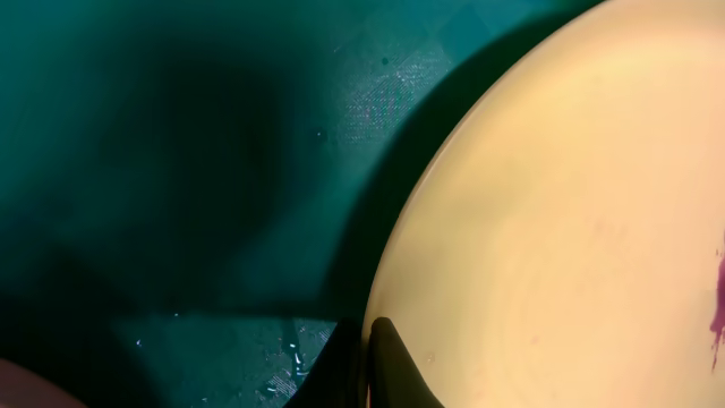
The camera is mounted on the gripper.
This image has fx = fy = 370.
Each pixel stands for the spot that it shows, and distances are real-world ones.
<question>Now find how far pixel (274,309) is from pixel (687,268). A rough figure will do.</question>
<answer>5in.</answer>
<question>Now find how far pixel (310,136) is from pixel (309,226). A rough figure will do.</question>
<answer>1in.</answer>
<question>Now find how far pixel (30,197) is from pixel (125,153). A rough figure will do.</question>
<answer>1in.</answer>
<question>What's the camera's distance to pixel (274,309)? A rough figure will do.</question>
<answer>4in.</answer>
